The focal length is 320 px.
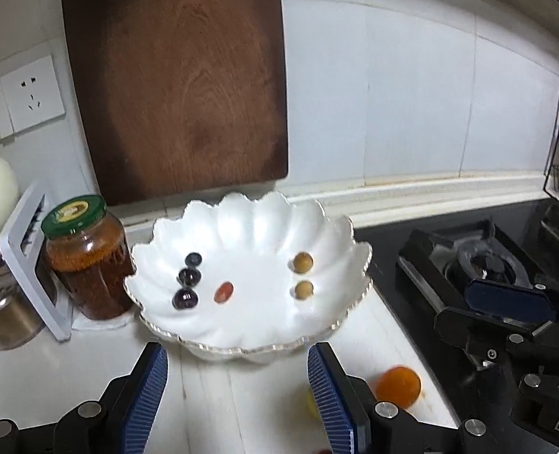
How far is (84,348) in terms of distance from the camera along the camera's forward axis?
312 millimetres

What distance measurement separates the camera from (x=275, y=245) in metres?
0.463

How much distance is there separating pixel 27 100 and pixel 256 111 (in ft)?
1.036

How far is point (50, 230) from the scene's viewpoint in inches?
10.73

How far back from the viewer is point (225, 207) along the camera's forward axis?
47.0cm

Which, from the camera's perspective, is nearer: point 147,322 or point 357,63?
point 147,322

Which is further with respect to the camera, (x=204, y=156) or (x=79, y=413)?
(x=204, y=156)

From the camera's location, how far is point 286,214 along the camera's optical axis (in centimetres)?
46.9

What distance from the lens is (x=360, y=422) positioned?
0.069 m

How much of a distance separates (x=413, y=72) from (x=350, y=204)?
0.262m

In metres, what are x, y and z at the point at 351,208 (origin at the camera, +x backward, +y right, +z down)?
(-0.550, 0.127, -0.035)

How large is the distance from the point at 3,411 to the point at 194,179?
40.0 centimetres

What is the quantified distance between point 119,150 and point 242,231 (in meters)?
0.212

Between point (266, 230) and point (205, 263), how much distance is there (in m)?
0.103

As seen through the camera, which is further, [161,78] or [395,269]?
[395,269]

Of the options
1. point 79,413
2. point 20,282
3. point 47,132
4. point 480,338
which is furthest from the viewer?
point 47,132

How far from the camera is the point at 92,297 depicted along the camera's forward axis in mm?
320

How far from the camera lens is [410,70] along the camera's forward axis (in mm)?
455

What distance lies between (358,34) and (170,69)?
0.897 feet

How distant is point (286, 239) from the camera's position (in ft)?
1.523

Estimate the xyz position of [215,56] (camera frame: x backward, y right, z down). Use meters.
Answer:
(-0.347, -0.070, -0.213)

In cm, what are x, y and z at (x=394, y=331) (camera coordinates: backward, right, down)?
(-34.3, 13.8, 11.7)

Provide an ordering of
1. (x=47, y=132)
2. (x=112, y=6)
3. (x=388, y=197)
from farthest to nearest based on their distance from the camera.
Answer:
(x=388, y=197), (x=47, y=132), (x=112, y=6)
